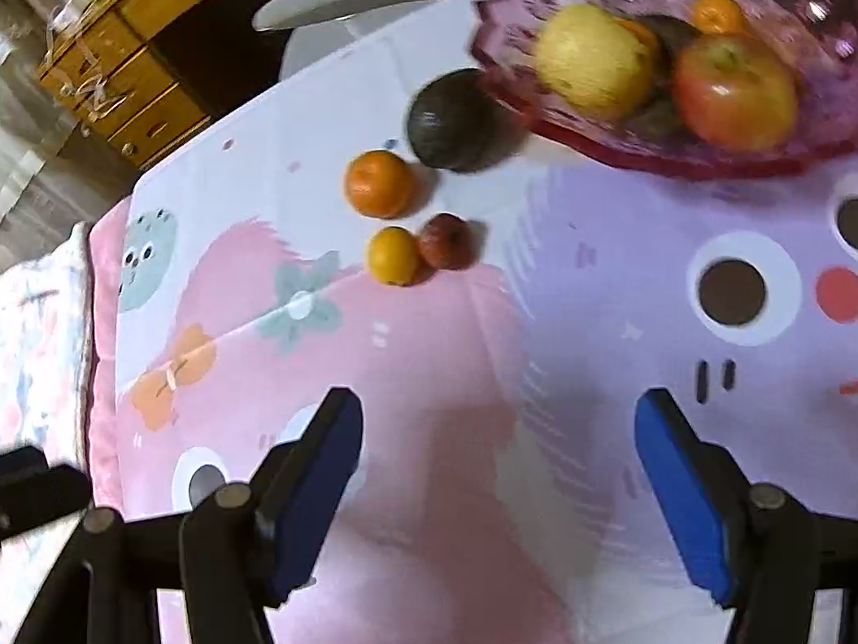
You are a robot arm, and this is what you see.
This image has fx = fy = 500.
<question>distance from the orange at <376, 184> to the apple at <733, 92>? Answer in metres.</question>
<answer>0.216</answer>
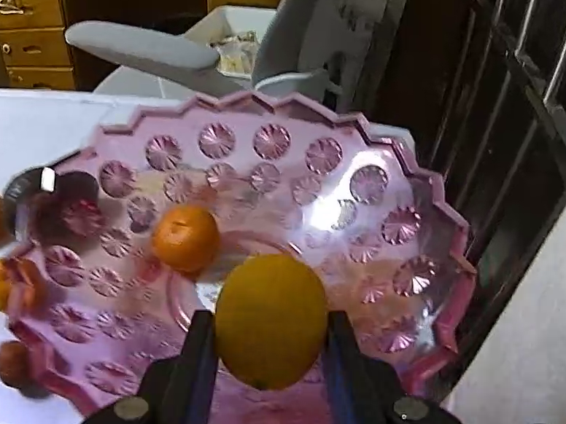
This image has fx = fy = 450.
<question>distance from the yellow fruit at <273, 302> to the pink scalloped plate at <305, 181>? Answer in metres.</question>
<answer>0.242</answer>
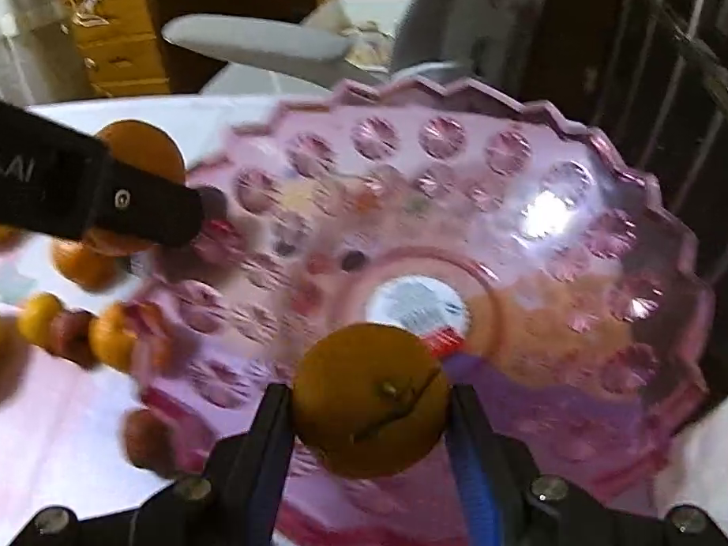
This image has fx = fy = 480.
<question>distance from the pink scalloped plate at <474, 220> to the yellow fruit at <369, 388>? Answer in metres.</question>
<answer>0.204</answer>
